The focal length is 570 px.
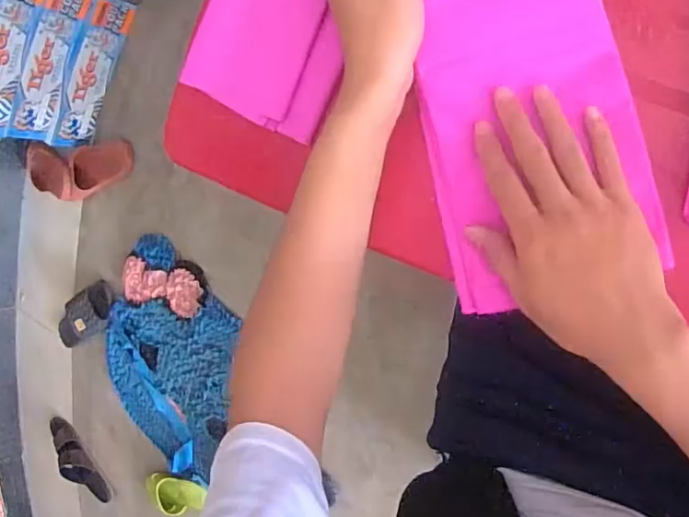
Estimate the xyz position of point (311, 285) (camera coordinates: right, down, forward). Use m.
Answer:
(-0.022, 0.018, 0.377)

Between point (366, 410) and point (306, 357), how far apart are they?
0.612 metres

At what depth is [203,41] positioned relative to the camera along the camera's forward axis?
1.463 feet

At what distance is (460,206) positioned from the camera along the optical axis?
0.378 m

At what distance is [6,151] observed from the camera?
1.246 m

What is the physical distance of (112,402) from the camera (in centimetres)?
120.9

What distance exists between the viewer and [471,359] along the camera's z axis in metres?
0.556

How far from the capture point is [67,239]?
1216 mm

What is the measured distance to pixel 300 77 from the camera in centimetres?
41.9

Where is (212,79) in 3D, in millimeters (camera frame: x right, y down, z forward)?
(-114, -143, 447)

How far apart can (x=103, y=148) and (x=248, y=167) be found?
815mm

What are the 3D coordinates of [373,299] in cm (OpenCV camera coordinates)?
(4.6, 6.6, 92.9)

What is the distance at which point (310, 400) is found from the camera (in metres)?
0.403

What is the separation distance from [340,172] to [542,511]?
33.8 cm

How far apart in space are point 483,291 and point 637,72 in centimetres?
18.2

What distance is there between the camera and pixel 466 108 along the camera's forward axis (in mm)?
364

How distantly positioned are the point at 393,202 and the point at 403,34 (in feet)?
0.389

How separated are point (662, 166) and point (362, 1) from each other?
0.222 m
